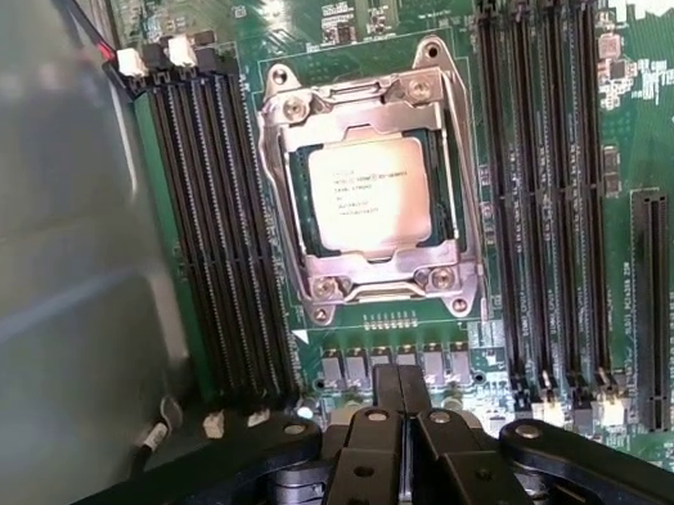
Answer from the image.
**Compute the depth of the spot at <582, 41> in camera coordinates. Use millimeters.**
160 millimetres

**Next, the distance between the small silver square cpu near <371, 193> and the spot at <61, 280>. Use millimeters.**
108 millimetres

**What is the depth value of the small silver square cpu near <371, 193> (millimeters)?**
185 millimetres

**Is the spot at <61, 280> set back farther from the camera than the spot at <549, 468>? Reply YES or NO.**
YES

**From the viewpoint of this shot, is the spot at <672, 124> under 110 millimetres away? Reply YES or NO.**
NO

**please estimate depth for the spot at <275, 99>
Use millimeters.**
187 millimetres

